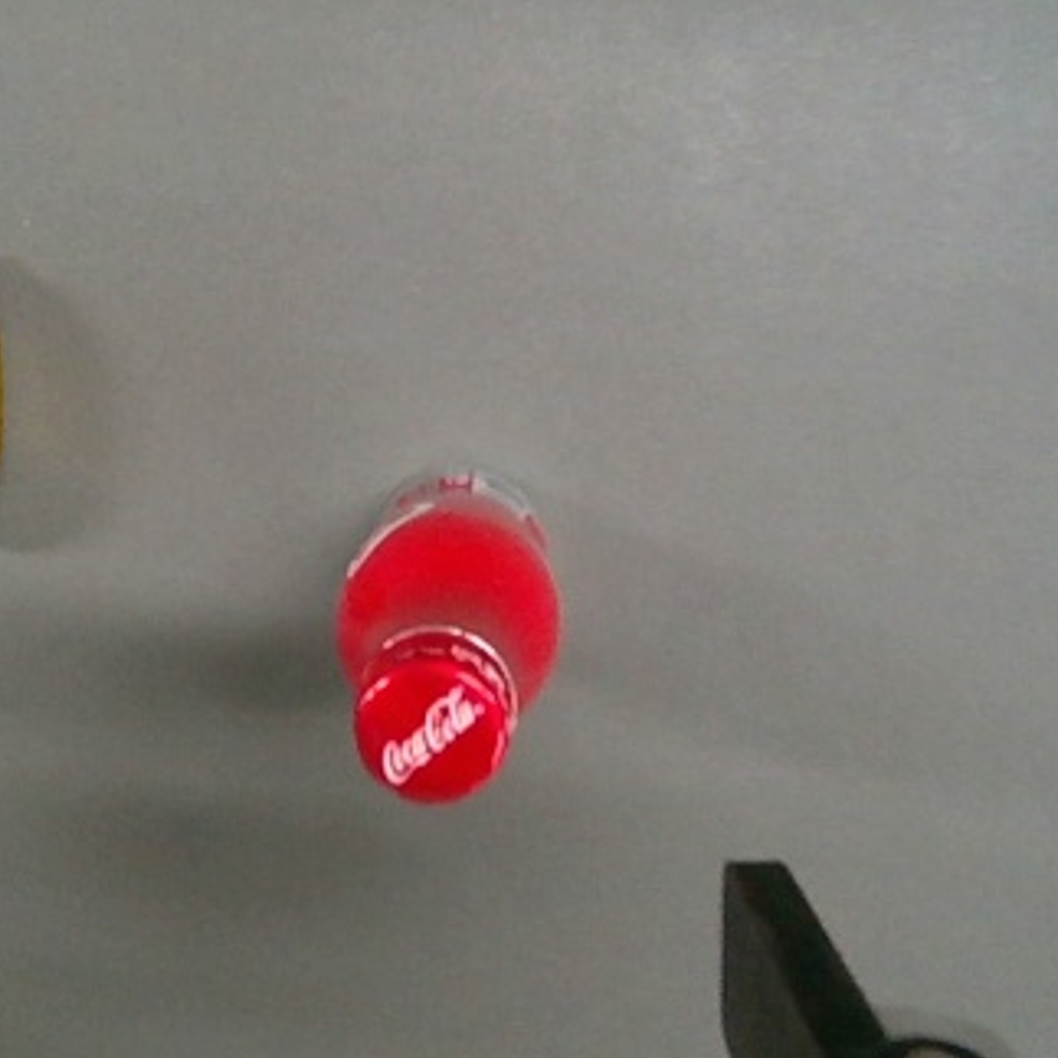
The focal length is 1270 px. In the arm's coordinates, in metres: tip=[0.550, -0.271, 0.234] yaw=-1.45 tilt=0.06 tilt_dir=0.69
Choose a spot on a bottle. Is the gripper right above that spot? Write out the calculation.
Bottle: pixel (447, 623)
Going straight down, the gripper lands at: (368, 748)
Offset right in the image ~ 0.013 m
Offset up in the image ~ 0.017 m
Image right, in the arm's axes = (cos(yaw), sin(yaw)) = (cos(-1.45), sin(-1.45)) = (0.121, -0.993)
Image up, in the arm's axes = (-sin(yaw), cos(yaw)) = (0.993, 0.121)
Move = offset right * image right + offset up * image up = 0.013 * (0.121, -0.993) + 0.017 * (0.993, 0.121) = (0.018, -0.011) m
Goal = tip + move = (0.550, -0.271) + (0.018, -0.011) = (0.568, -0.282) m
Distance to move = sqrt(0.018**2 + (-0.011)**2) = 0.021 m
Lined up (within 0.02 m)? 0.021 >= 0.02, so no
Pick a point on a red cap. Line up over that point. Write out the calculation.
Red cap: pixel (434, 705)
Going straight down, the gripper lands at: (368, 748)
Offset right in the image ~ 0.011 m
Offset up in the image ~ 0.007 m
Image right, in the arm's axes = (cos(yaw), sin(yaw)) = (cos(-1.45), sin(-1.45)) = (0.121, -0.993)
Image up, in the arm's axes = (-sin(yaw), cos(yaw)) = (0.993, 0.121)
Move = offset right * image right + offset up * image up = 0.011 * (0.121, -0.993) + 0.007 * (0.993, 0.121) = (0.008, -0.010) m
Goal = tip + move = (0.550, -0.271) + (0.008, -0.010) = (0.558, -0.281) m
Distance to move = sqrt(0.008**2 + (-0.010)**2) = 0.013 m
Lined up to begin with (within 0.02 m)? 0.013 < 0.02, so yes
